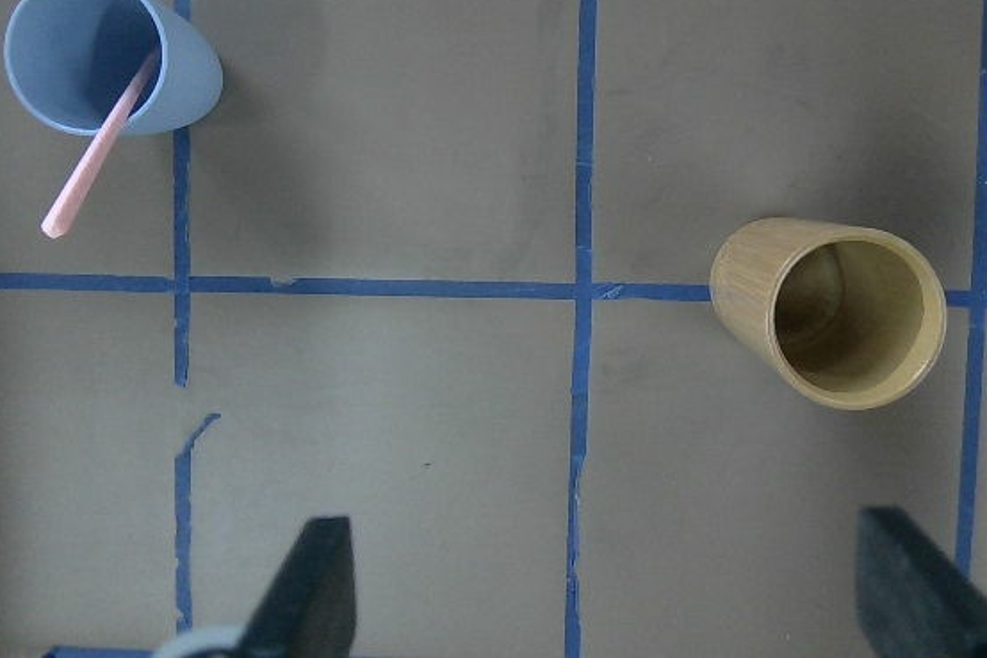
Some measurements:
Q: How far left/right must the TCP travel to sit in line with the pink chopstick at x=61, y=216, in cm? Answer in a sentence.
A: Measured sideways from the fingers, the position of the pink chopstick at x=61, y=216 is 18.9 cm to the left.
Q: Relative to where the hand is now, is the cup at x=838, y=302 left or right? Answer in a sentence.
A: To center on the cup at x=838, y=302, the arm must translate right.
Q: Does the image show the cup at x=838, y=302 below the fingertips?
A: No.
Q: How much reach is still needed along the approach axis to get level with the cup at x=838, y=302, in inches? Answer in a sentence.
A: To be level with the cup at x=838, y=302, the gripper must still advance 12.6 in.
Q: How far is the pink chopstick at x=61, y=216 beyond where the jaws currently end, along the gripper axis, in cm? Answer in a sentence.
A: The remaining forward travel before the fingers are even with the pink chopstick at x=61, y=216 is 15.1 cm.
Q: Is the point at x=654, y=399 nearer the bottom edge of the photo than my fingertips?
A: No.
